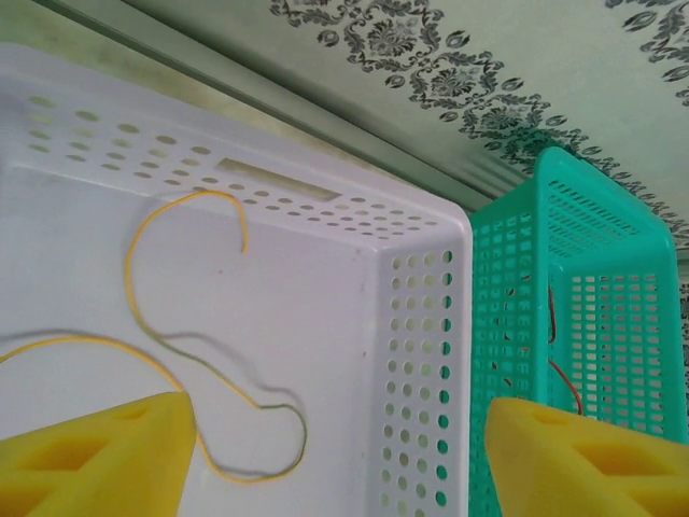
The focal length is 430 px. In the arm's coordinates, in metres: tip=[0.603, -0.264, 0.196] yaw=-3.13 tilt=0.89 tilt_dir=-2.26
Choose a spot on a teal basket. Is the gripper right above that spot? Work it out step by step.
Teal basket: at (567, 232)
Going straight down, the gripper lands at: (143, 370)
Offset right in the image ≈ 0.363 m
Offset up in the image ≈ 0.122 m
Image right, in the arm's axes = (cos(yaw), sin(yaw)) = (cos(-3.13), sin(-3.13)) = (-1.000, -0.012)
Image up, in the arm's axes = (-sin(yaw), cos(yaw)) = (0.012, -1.000)
Move = offset right × image right + offset up × image up = 0.363 × (-1.000, -0.012) + 0.122 × (0.012, -1.000) = (-0.362, -0.126) m
New position = tip + move = (0.603, -0.264) + (-0.362, -0.126) = (0.241, -0.390) m
Distance to move = √((-0.362)² + (-0.126)²) = 0.383 m
Lined up (within 0.02 m)? 0.383 ≥ 0.02, so no
